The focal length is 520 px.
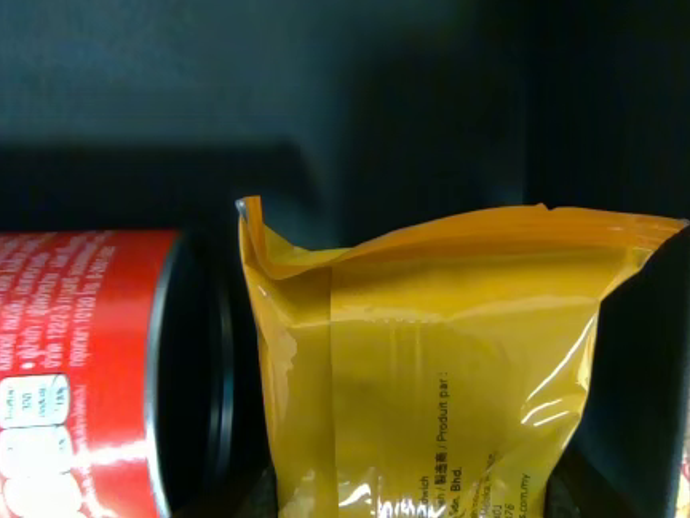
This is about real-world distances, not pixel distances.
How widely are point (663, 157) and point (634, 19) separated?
0.097ft

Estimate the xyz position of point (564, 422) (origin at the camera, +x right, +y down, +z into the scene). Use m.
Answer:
(0.030, 0.022, 0.067)

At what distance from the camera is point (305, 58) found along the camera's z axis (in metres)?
0.143

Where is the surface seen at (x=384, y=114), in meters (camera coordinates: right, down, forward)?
(0.011, -0.041, 0.147)

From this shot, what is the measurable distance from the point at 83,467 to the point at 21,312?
2.9 centimetres

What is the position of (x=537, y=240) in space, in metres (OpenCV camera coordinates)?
(0.027, -0.003, 0.069)

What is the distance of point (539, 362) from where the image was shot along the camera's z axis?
6.5cm

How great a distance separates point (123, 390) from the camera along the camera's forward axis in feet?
0.300

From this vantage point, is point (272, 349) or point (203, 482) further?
point (203, 482)

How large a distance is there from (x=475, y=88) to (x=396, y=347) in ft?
0.347

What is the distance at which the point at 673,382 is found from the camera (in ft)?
0.276

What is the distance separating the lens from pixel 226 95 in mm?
144

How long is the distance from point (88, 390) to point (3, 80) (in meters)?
0.094

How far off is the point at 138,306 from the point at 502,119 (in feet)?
0.358

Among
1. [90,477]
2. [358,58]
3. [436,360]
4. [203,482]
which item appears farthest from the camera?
[358,58]

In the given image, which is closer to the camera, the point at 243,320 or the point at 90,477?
the point at 90,477

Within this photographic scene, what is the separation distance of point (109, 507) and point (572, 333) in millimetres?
82

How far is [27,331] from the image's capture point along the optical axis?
9.4 centimetres

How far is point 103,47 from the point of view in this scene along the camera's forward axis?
141mm

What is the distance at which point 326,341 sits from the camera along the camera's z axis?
0.217 ft

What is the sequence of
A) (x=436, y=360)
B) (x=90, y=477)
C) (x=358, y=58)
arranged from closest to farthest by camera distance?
(x=436, y=360) < (x=90, y=477) < (x=358, y=58)

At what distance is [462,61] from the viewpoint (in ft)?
0.476
